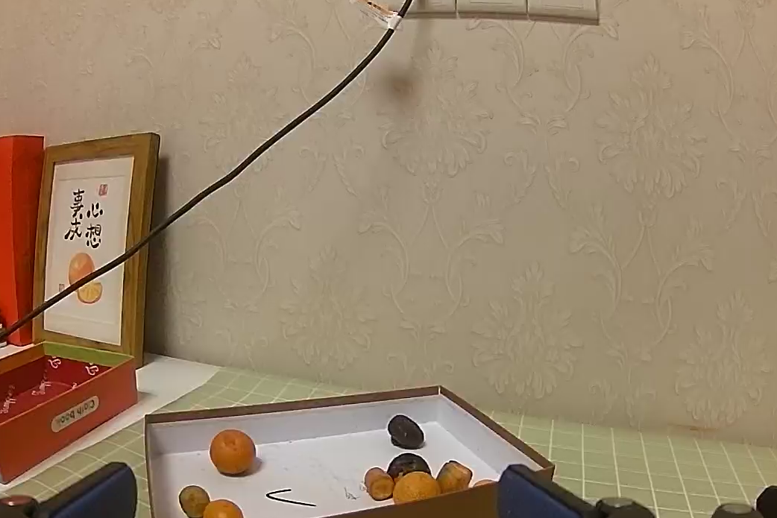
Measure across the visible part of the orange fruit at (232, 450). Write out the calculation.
Physical size ≈ 4.3 cm
Edge pixels: (232, 429), (232, 475)
Size in pixels = 475 − 429 = 46 px
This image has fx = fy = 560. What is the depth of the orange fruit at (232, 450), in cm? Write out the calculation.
Distance = focal length × physical size ÷ size in pixels = 560 × 4.3 ÷ 46 = 52.3 cm
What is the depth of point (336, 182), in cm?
70.6
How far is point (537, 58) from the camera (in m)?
0.569
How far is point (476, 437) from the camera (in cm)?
56.3
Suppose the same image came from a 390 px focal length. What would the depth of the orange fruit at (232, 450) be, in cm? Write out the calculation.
Distance = focal length × physical size ÷ size in pixels = 390 × 4.3 ÷ 46 = 36.5 cm
